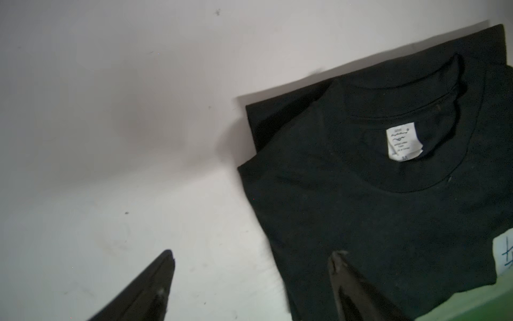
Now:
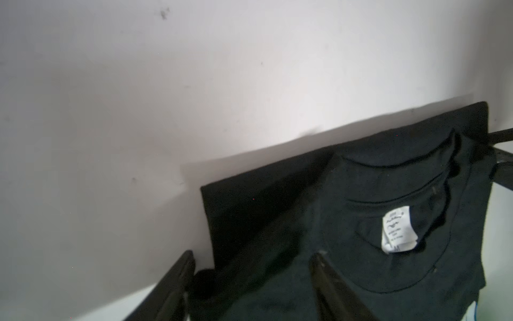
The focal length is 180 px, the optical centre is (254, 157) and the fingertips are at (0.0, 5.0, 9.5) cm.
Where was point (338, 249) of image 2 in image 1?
[345, 152]
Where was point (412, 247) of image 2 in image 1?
[419, 154]
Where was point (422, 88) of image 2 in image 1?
[424, 24]
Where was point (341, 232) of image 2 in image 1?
[346, 139]
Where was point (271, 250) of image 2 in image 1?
[289, 145]
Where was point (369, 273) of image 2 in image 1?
[377, 173]
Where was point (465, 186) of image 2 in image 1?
[480, 105]
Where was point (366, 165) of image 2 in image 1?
[363, 87]
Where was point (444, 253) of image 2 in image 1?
[459, 166]
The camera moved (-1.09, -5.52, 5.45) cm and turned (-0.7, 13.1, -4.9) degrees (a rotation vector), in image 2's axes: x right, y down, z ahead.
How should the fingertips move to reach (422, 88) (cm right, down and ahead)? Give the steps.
In image 1: (424, 24)
Lens distortion: small
Without the rotation = (424, 24) rotated by (0.7, -13.1, 4.9) degrees = (368, 54)
Parallax in x = 368 − 422 = -54 px
Pixels from centre = 368 − 254 = 114 px
Depth = (focal length × move right − pixels from centre × move ahead) ÷ parallax = (180 × (-1.09) − 114 × 5.45) ÷ (-54) = (-196.2 − 621.3) ÷ (-54) = -817.5 ÷ (-54) = 15.1 cm
Right of the camera ≈ 14.2 cm
Down from the camera ≈ -5.5 cm
Offset = (right, down, depth) − fingertips = (14.2, -5.5, 15.1) − (0.0, 5.0, 9.5) = (14.2, -10.5, 5.6) cm
Between the fingers? no
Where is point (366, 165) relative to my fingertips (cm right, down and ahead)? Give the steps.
In image 1: (363, 87)
Lens distortion: small, but non-square pixels can throw off triangulation
Depth ≈ 12.0 cm
Right of the camera = (x − centre x) × depth ÷ focal length = (366 − 254) × 12.0 ÷ 180 = 7.5 cm
Down from the camera = (y − centre y) × depth ÷ focal length = (165 − 157) × 12.0 ÷ 180 = 0.5 cm
Offset = (right, down, depth) − fingertips = (7.5, 0.5, 12.0) − (0.0, 5.0, 9.5) = (7.5, -4.5, 2.5) cm
Between the fingers? no
